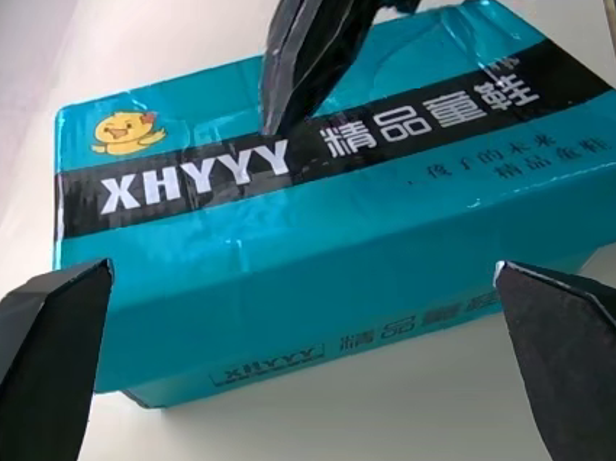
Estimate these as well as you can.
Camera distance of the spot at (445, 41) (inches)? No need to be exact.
Roughly 10 inches.

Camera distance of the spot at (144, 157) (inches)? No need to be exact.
Roughly 9 inches.

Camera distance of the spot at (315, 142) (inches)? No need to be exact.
Roughly 9 inches.

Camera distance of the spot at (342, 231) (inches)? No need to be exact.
Roughly 8 inches.

